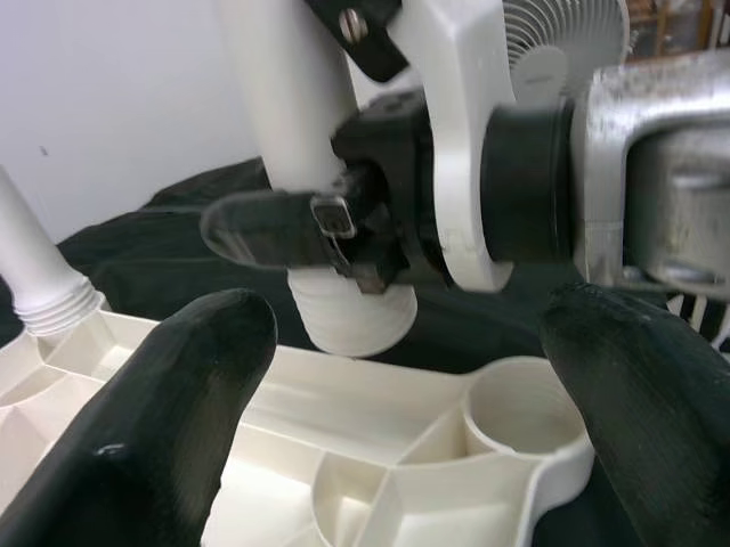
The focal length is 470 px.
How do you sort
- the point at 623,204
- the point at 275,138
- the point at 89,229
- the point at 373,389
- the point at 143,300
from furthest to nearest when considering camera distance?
the point at 89,229 > the point at 143,300 > the point at 373,389 > the point at 275,138 > the point at 623,204

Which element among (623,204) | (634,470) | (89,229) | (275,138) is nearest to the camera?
(634,470)

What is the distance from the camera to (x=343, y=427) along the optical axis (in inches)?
8.81

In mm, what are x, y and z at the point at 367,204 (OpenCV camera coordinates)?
(0, -18, 123)

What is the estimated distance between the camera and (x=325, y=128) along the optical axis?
0.14 metres

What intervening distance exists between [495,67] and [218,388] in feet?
0.32

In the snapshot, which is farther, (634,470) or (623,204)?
(623,204)

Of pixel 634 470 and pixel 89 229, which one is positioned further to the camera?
pixel 89 229

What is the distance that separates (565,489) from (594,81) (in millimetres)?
135

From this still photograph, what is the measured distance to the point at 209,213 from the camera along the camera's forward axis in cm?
16.1

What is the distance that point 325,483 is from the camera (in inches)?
7.27

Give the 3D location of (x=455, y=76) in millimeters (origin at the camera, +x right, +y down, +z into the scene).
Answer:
(19, -43, 103)

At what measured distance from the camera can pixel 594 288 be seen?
89mm

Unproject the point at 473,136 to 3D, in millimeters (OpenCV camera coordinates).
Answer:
(25, -32, 109)

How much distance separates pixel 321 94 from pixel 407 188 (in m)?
0.04

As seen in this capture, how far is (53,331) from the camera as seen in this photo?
307mm

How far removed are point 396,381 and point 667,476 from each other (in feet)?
0.51

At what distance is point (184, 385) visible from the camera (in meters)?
0.07

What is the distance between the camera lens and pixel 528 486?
14.8 cm

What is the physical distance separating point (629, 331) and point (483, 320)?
7.49 inches

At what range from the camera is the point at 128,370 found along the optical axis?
6.5cm

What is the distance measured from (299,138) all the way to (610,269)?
9.3 centimetres

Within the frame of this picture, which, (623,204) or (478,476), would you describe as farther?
(478,476)
